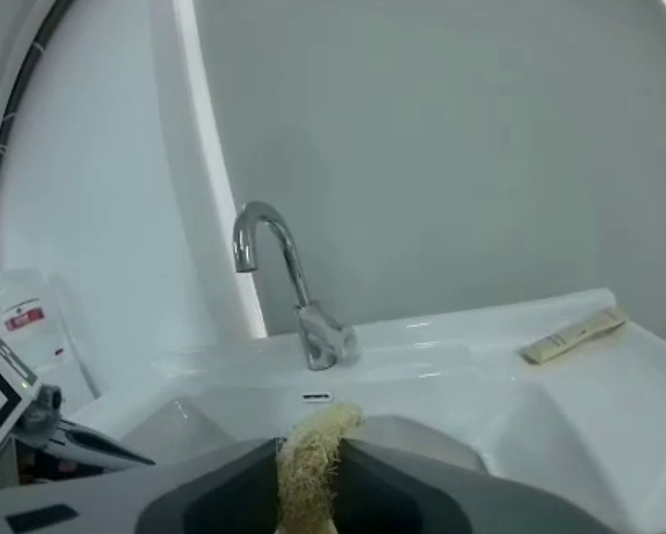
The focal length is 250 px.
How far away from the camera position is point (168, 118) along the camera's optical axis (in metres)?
0.496

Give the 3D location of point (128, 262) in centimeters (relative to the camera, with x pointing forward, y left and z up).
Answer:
(55.1, 55.2, 3.5)

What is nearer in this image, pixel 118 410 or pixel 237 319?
pixel 118 410

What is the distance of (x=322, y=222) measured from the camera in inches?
22.59

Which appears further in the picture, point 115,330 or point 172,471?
point 115,330

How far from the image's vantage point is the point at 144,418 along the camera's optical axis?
1.019 feet

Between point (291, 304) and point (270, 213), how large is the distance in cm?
34.5

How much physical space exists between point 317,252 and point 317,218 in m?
0.079

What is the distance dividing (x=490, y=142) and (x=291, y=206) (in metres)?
0.459

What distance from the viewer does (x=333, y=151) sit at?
54.9cm

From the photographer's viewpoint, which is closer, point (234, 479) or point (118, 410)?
point (234, 479)

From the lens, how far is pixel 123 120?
0.514m

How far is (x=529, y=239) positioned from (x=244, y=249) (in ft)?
1.803

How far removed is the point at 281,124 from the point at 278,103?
5.9cm

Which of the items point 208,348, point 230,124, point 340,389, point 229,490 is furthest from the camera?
point 230,124

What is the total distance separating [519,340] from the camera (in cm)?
31.6

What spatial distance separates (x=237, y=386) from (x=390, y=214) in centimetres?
45.6

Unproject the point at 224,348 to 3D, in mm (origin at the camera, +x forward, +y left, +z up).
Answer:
(478, 234, -171)

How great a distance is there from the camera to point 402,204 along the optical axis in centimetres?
52.6

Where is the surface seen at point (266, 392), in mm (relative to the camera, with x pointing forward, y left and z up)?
(353, 106, -201)

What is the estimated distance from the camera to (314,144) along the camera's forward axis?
557 mm

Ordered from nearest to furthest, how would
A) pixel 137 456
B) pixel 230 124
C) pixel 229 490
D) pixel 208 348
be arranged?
pixel 229 490 < pixel 137 456 < pixel 208 348 < pixel 230 124

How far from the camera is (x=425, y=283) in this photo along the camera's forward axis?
1.737 ft
